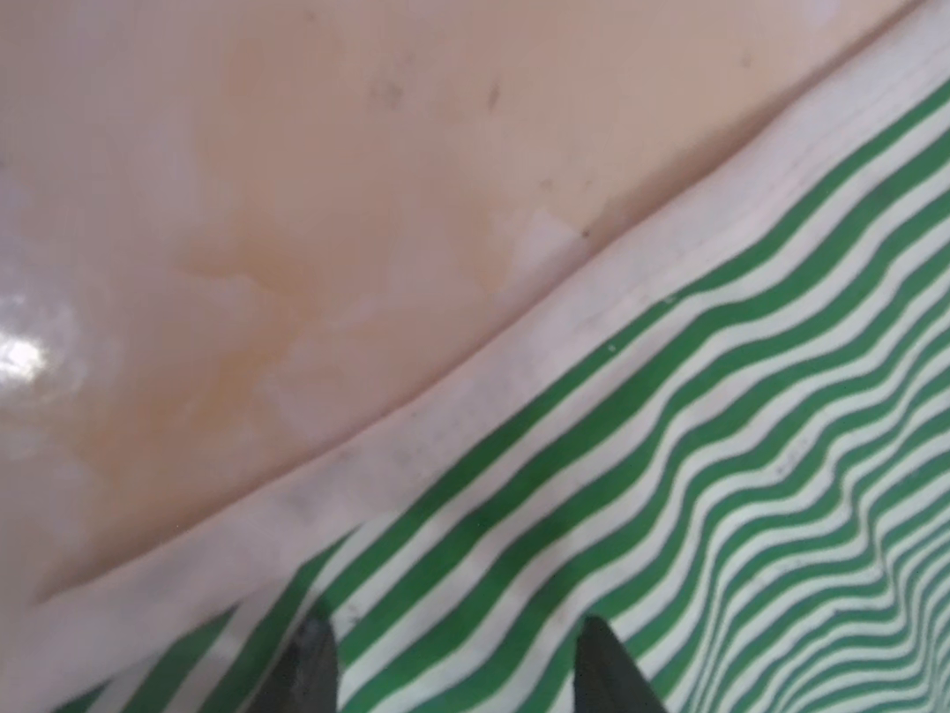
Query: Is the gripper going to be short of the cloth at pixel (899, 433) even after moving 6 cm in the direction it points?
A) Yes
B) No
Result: B
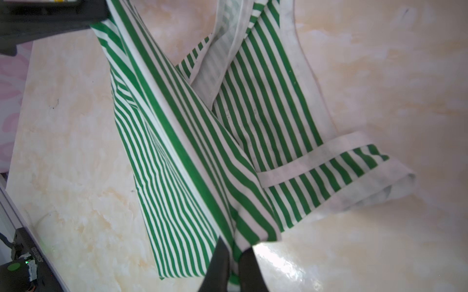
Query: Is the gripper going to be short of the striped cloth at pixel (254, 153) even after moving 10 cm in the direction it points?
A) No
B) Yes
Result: A
